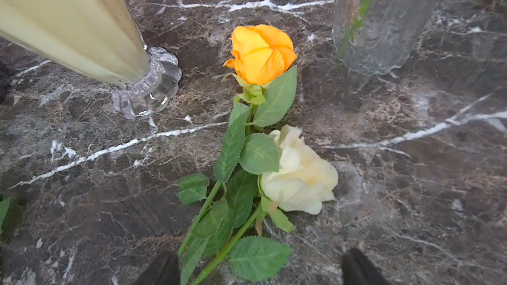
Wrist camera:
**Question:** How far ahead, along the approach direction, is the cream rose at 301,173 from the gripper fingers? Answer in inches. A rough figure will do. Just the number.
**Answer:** 4

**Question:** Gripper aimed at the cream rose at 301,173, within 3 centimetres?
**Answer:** no

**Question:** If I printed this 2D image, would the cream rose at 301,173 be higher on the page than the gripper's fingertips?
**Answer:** yes

